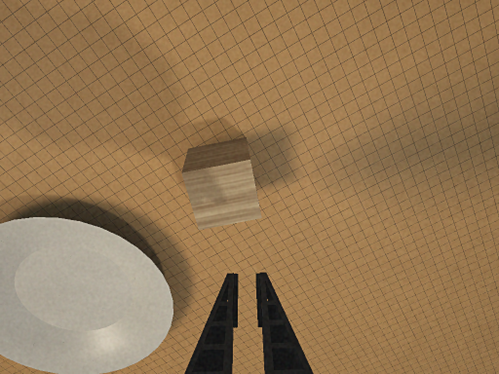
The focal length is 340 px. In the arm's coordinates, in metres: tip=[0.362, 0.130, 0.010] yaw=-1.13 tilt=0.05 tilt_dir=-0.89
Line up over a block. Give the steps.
Block: at (221, 183)
Spot straight below the gripper: (239, 192)
Error right in the picture ≈ -0.011 m
Error up in the picture ≈ 0.028 m
Picture right, in the arm's axes = (cos(yaw), sin(yaw)) = (cos(-1.13), sin(-1.13)) = (0.427, -0.904)
Picture up, in the arm's axes = (-sin(yaw), cos(yaw)) = (0.904, 0.427)
Move = error right * picture right + error up * picture up = -0.011 * (0.427, -0.904) + 0.028 * (0.904, 0.427) = (0.021, 0.022) m
Target = tip + move = (0.362, 0.130) + (0.021, 0.022) = (0.383, 0.152) m
Distance to move = sqrt(0.021^2 + 0.022^2) = 0.030 m
Lined up to begin with (within 0.02 m)? 0.030 >= 0.02, so no
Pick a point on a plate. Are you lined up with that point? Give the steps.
Plate: at (78, 298)
Spot straight below the gripper: (239, 192)
Error right in the picture ≈ -0.136 m
Error up in the picture ≈ -0.092 m
Picture right, in the arm's axes = (cos(yaw), sin(yaw)) = (cos(-1.13), sin(-1.13)) = (0.427, -0.904)
Picture up, in the arm's axes = (-sin(yaw), cos(yaw)) = (0.904, 0.427)
Move = error right * picture right + error up * picture up = -0.136 * (0.427, -0.904) + (-0.092) * (0.904, 0.427) = (-0.141, 0.084) m
Target = tip + move = (0.362, 0.130) + (-0.141, 0.084) = (0.221, 0.214) m
Distance to move = sqrt((-0.141)^2 + 0.084^2) = 0.164 m
Lined up (within 0.02 m)? 0.164 >= 0.02, so no
